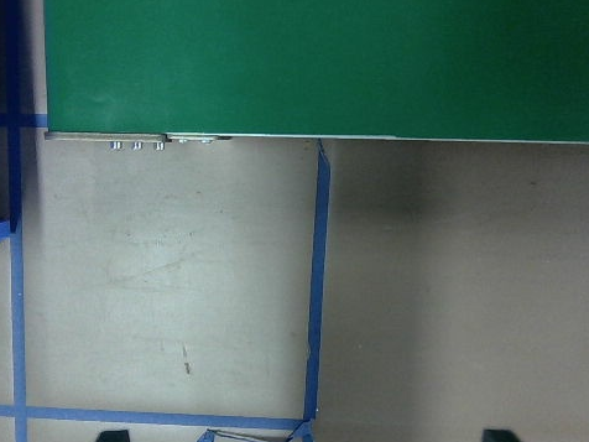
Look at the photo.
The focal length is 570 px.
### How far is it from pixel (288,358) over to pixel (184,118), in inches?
8.3in.

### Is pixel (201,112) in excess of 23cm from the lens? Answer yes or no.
Yes.

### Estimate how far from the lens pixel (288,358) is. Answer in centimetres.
46.2cm.

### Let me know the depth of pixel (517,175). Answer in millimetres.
449mm.

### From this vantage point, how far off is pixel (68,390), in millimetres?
461mm.

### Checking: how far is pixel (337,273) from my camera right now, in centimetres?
45.5cm.

